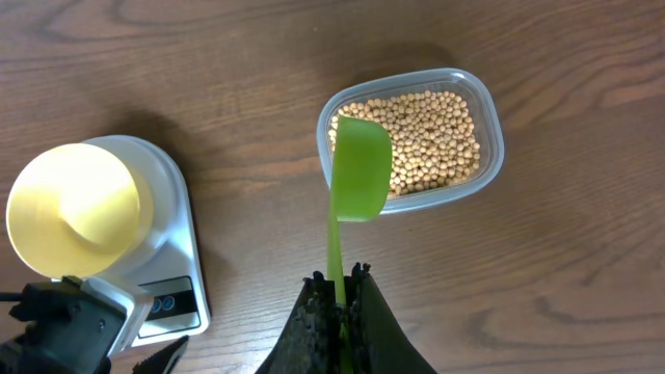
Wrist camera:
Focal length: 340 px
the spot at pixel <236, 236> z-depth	37.0 cm
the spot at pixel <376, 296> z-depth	7.8 cm
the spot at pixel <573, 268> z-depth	35.6 cm
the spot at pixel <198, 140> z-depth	38.1 cm
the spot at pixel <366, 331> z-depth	6.6 cm
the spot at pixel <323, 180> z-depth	37.3 cm
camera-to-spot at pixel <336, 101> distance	30.5 cm
